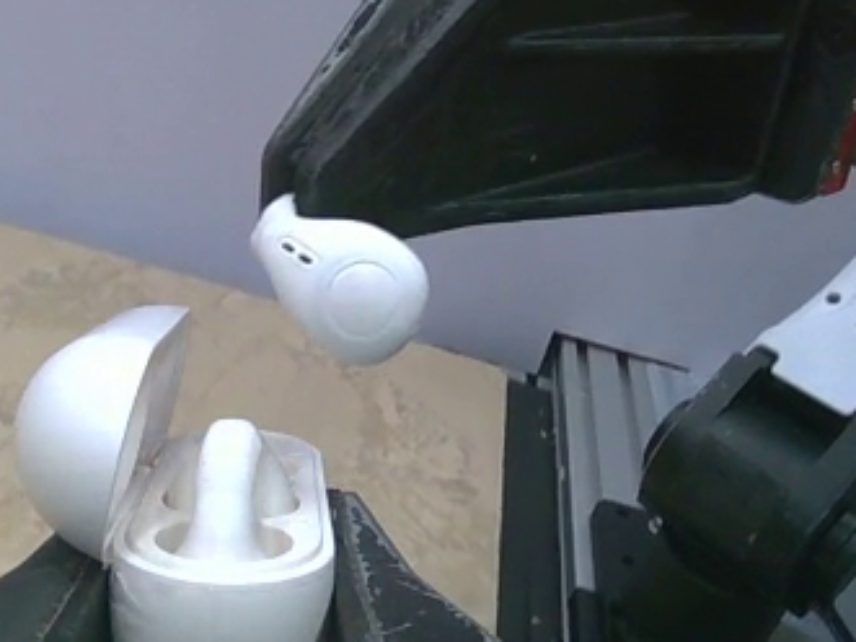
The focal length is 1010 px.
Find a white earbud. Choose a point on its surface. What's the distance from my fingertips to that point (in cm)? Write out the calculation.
Where the fingertips would meet: at (232, 519), depth ≈ 14.8 cm
White earbud: at (350, 280), depth ≈ 11.7 cm
Forward = object depth - fingertip depth = 11.7 - 14.8 = -3.1 cm
Right of the fingertips ≈ 1.5 cm
Down from the fingertips ≈ -3.3 cm
Total distance = sqrt(forward^2 + right^2 + down^2) = sqrt((-3.1)^2 + 1.5^2 + (-3.3)^2) = 4.8 cm
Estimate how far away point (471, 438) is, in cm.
61.0
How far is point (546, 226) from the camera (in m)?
0.691
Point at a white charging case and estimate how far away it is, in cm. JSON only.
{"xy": [210, 531], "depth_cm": 10.6}
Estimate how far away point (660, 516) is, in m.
0.424
